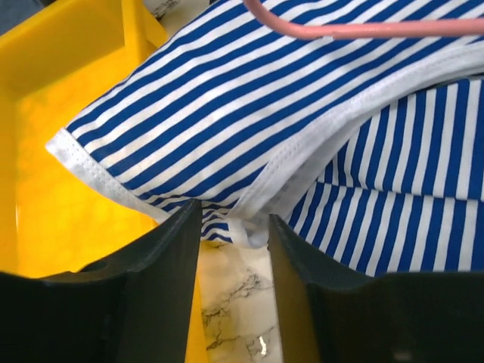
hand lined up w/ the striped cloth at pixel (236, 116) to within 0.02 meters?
no

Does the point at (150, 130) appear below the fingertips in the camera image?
no

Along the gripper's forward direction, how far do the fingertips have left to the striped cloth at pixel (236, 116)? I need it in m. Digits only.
0.032

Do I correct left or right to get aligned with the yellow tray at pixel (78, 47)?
left

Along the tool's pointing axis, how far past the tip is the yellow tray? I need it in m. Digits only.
0.205

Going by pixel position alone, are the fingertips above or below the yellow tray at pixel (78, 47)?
below

